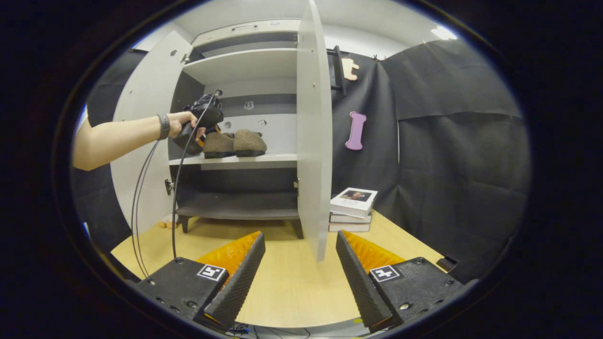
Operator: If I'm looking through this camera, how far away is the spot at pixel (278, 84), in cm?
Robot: Looks like 64.1 centimeters.
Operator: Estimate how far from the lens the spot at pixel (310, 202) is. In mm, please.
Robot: It's 292 millimeters away.
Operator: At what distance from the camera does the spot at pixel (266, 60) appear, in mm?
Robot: The camera is 449 millimeters from the spot at pixel (266, 60).
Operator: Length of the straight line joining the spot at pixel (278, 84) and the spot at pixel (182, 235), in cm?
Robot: They're about 87.5 centimeters apart.
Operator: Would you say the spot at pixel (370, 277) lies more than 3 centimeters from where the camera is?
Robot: Yes.
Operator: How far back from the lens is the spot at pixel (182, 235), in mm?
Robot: 406 millimeters from the camera.
